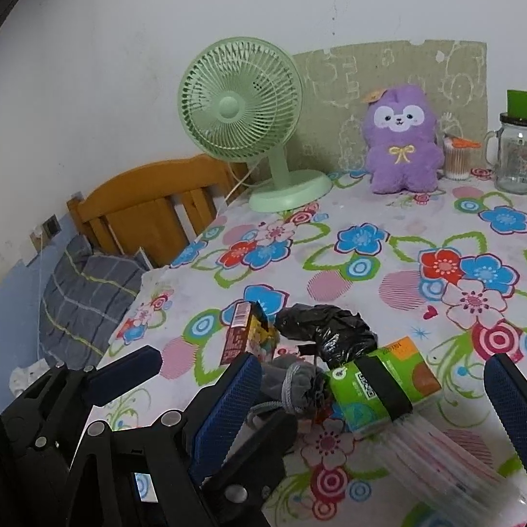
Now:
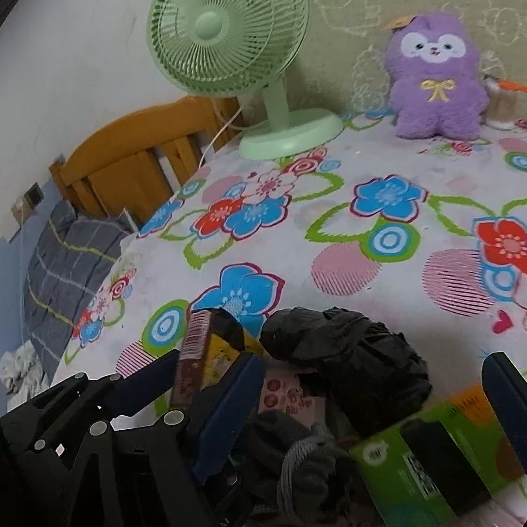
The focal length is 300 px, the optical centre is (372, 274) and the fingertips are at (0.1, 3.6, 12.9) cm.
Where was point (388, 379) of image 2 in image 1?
[350, 337]
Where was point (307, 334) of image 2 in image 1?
[304, 312]
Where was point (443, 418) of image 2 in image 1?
[379, 354]
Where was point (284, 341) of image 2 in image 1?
[290, 322]
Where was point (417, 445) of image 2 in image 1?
[363, 369]
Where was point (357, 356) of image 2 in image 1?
[332, 323]
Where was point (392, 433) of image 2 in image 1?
[350, 363]
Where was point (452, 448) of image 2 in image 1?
[384, 371]
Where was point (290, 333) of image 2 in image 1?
[294, 316]
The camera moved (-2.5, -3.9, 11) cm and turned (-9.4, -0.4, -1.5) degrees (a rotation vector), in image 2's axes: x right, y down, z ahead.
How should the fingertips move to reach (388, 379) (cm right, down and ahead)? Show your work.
Match in image 1: (350, 337)
Lens distortion: small
With the camera's turn undone = (350, 337) rotated by (9.4, 0.4, 1.5) degrees = (352, 286)
Disparity in y = 286 - 379 = -93 px
Pixels from centre = 286 - 274 = 12 px
Depth = (focal length * move down - pixels from centre * move ahead) / disparity = (300 * (-3.9) - 12 * 11) / (-93) = (-1170 - 132) / (-93) = -1302 / (-93) = 14.0 cm
Right of the camera ≈ 0.8 cm
Down from the camera ≈ 5.1 cm
From the fingertips = (right, down, depth) - fingertips = (0.8, 5.1, 14.0) - (0.1, 3.6, 12.9) = (0.7, 1.5, 1.1) cm
Would the fingertips close on that exact spot? maybe
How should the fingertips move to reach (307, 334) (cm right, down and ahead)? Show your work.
Match in image 1: (304, 312)
Lens distortion: small
With the camera's turn undone = (304, 312) rotated by (9.4, 0.4, 1.5) degrees = (306, 261)
Disparity in y = 261 - 334 = -73 px
Pixels from centre = 261 - 274 = -13 px
Depth = (focal length * move down - pixels from centre * move ahead) / disparity = (300 * (-3.9) - (-13) * 11) / (-73) = (-1170 - (-143)) / (-73) = -1027 / (-73) = 14.1 cm
Right of the camera = (x - centre x) * depth / focal length = (307 - 372) * 14.1 / 300 = -3.1 cm
Down from the camera = (y - centre y) * depth / focal length = (334 - 274) * 14.1 / 300 = 2.8 cm
From the fingertips = (right, down, depth) - fingertips = (-3.1, 2.8, 14.1) - (0.1, 3.6, 12.9) = (-3.2, -0.8, 1.2) cm
Would the fingertips close on that exact spot? maybe
